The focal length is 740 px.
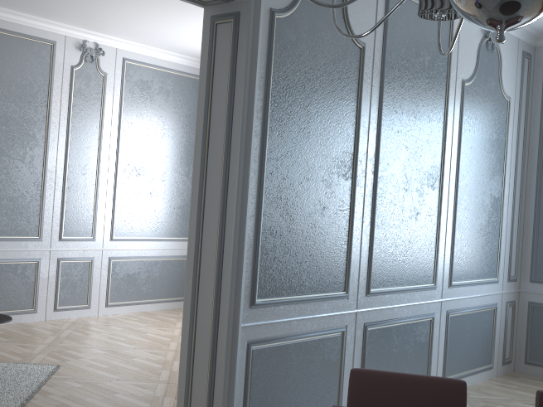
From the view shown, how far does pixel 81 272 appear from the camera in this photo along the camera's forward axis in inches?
280

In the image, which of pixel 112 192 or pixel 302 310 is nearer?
pixel 302 310

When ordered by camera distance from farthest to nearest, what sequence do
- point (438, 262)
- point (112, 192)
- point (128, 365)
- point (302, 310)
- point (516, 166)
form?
point (112, 192) > point (516, 166) > point (128, 365) > point (438, 262) > point (302, 310)

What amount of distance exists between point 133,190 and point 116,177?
0.26 m

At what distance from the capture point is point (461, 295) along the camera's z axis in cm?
522

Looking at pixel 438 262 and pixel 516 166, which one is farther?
pixel 516 166

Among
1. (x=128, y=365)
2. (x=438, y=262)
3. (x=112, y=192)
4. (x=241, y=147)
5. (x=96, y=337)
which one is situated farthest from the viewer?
(x=112, y=192)

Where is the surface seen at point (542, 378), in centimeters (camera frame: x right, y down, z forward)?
(214, 138, 583)

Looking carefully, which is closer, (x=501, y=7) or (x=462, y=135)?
(x=501, y=7)

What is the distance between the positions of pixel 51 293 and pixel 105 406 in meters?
2.83

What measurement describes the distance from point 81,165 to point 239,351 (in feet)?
13.4

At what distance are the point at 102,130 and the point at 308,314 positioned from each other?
4009mm

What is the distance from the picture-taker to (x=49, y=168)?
6.78 metres

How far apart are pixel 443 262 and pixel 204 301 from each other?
6.79 feet

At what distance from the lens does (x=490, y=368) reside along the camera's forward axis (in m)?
5.65

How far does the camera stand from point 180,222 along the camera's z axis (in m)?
8.05

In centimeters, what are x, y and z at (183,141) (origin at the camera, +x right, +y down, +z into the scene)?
(-96, -68, 802)

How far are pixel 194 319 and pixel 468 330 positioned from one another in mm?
2548

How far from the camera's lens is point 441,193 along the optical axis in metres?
4.90

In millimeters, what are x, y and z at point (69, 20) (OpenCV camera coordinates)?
(-1812, -1642, 6568)

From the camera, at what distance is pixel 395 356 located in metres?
4.58

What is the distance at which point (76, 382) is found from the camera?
477 centimetres

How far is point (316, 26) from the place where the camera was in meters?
3.79
